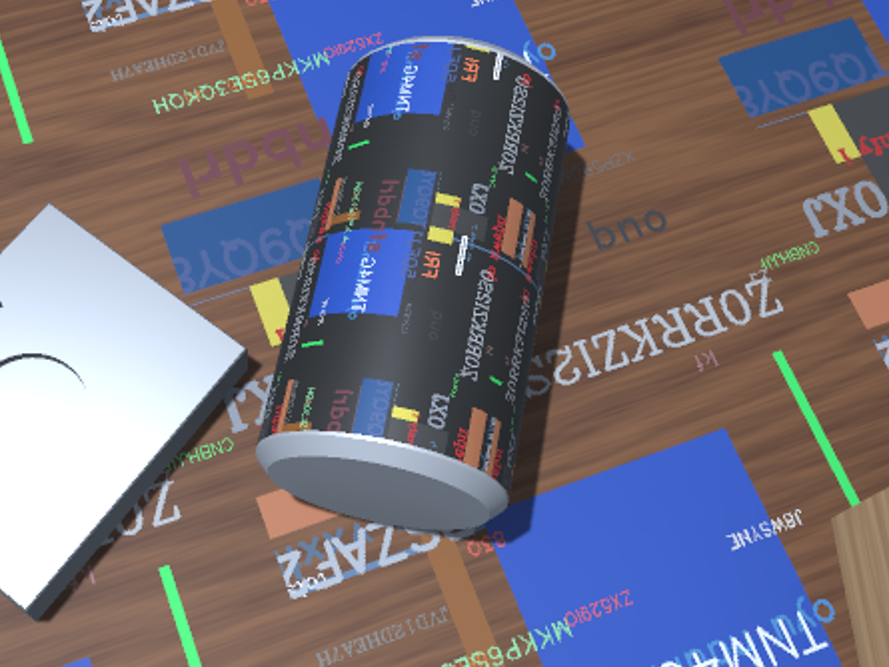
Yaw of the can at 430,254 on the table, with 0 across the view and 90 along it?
80°

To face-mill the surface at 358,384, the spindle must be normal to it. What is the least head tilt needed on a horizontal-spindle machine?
71°

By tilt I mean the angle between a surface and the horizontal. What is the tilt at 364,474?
90°

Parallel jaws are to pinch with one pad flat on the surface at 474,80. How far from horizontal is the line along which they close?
87°

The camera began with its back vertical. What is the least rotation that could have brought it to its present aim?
68°

